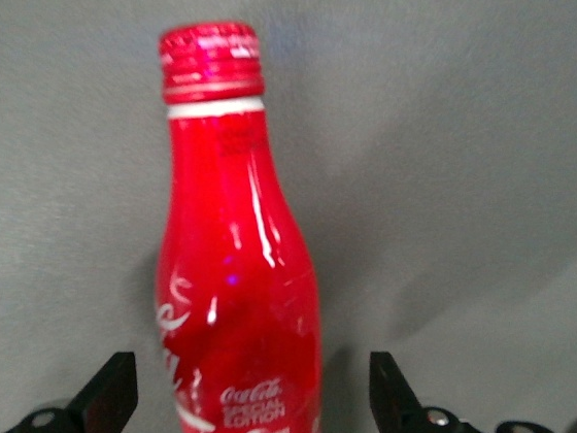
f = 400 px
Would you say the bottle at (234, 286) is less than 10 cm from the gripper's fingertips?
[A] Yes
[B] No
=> [A] Yes
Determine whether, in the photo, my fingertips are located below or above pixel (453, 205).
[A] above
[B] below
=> [B] below
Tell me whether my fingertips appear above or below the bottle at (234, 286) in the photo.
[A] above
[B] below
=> [B] below
